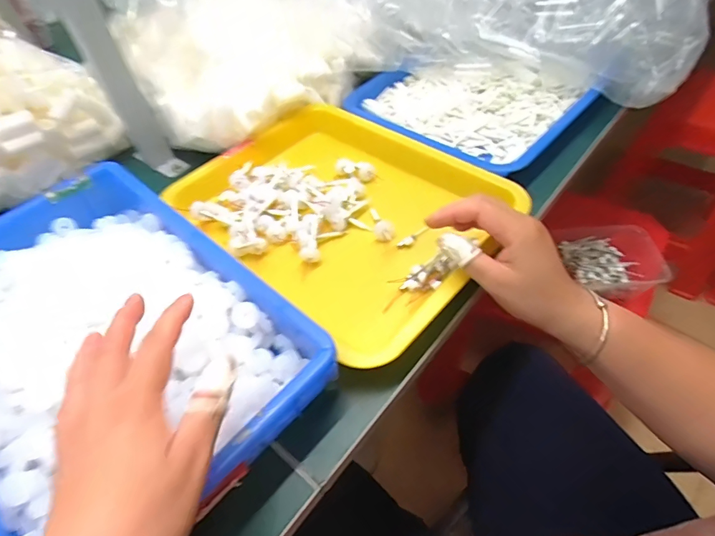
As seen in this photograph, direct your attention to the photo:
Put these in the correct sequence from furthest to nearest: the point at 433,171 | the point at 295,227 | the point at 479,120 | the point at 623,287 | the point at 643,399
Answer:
the point at 623,287 > the point at 479,120 > the point at 433,171 > the point at 295,227 > the point at 643,399

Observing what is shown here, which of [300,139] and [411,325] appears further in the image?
[300,139]

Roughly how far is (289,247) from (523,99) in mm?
362

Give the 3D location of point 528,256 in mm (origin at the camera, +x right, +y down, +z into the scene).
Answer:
(132, -9, 328)

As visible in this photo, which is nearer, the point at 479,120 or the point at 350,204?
the point at 350,204

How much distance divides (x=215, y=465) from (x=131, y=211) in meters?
0.33

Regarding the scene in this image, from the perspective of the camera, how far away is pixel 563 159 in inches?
21.56

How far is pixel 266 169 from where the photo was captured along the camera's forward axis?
49.1 cm

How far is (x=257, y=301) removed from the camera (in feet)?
1.18

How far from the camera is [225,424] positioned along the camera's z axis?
297 mm

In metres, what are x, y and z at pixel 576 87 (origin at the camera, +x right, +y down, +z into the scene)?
(0.284, -0.233, 0.551)

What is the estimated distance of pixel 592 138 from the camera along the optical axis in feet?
1.83

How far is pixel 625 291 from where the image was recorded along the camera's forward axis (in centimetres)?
64.0

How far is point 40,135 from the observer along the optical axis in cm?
47.7

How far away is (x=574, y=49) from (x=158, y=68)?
1.634 ft

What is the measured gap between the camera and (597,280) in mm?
641

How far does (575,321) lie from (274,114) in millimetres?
421

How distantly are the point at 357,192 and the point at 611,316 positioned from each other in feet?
0.90

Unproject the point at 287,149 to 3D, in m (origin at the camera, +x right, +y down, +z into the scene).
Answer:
(-0.095, -0.161, 0.580)

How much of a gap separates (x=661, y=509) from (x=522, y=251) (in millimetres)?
396

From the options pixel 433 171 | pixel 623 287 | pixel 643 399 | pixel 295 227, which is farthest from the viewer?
pixel 623 287

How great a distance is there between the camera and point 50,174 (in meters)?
0.51
